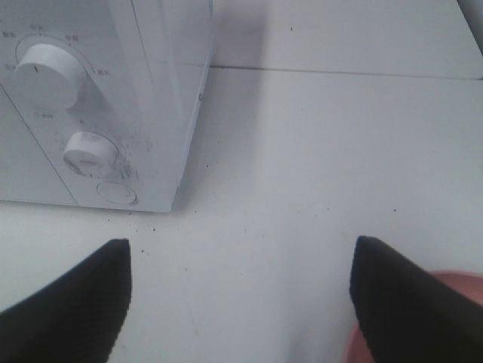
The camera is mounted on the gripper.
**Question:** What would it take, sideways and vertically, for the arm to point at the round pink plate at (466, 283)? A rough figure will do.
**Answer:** right by 189 millimeters, down by 129 millimeters

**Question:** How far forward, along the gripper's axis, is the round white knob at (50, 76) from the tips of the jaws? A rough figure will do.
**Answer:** approx. 130 millimeters

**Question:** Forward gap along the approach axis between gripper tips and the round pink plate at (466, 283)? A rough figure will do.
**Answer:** approx. 153 millimeters

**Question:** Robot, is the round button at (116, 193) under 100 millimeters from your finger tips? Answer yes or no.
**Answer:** no

